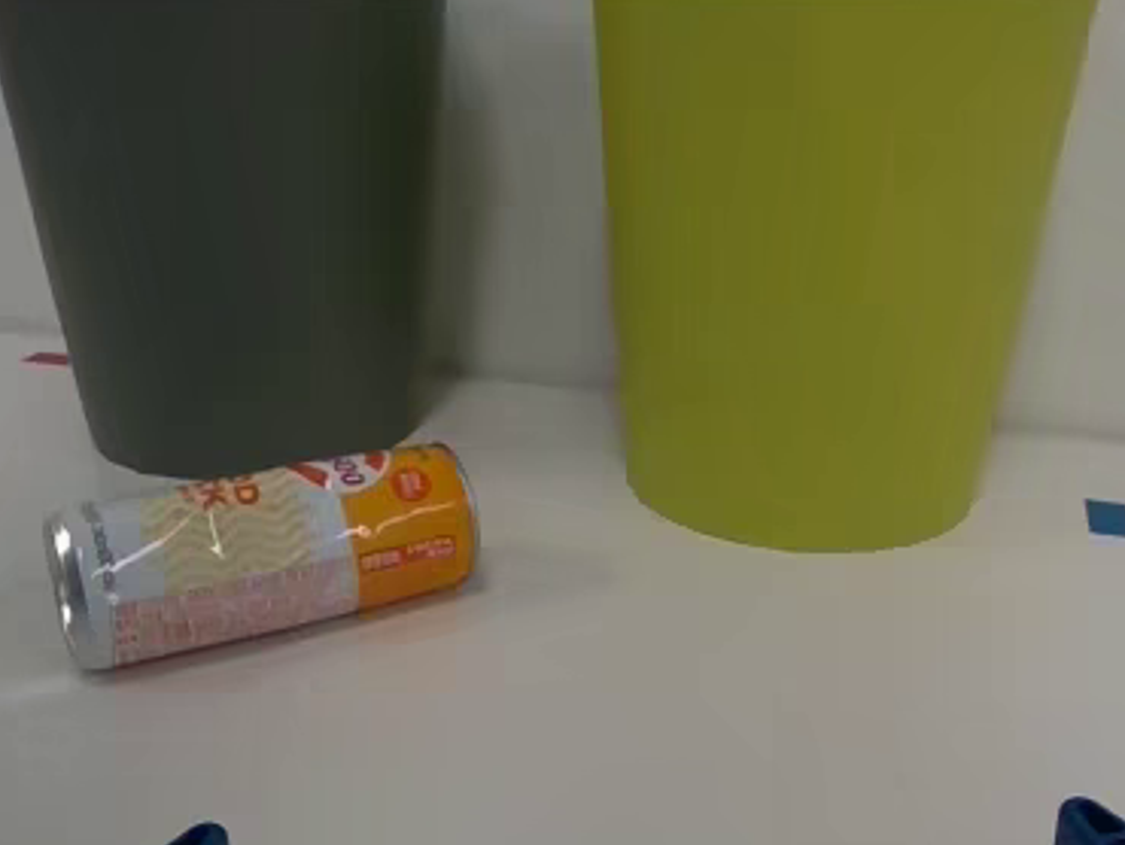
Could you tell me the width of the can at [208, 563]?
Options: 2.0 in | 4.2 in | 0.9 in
2.0 in

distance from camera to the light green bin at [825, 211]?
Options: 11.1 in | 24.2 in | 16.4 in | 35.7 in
16.4 in

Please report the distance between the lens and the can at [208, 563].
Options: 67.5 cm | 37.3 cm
37.3 cm

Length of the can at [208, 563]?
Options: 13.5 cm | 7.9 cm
13.5 cm

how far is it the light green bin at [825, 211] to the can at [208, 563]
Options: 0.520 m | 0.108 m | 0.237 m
0.237 m

